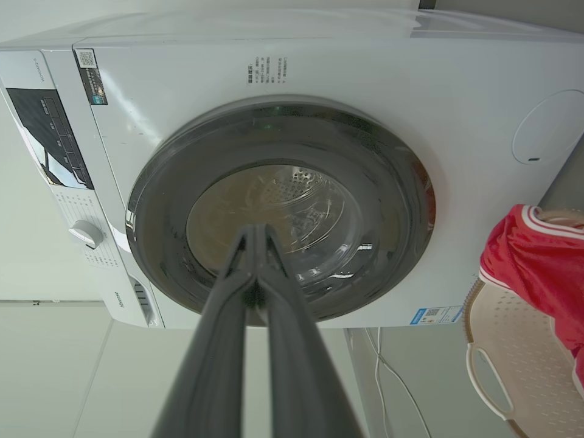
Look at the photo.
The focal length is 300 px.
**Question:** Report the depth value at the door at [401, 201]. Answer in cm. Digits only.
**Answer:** 46.5

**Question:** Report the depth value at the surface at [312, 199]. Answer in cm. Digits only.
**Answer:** 55.9

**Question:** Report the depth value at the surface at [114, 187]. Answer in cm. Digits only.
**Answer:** 43.6

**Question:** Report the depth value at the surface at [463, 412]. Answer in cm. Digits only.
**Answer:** 81.2

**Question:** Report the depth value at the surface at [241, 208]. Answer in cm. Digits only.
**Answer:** 53.9

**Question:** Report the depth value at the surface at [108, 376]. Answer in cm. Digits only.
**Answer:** 118.2

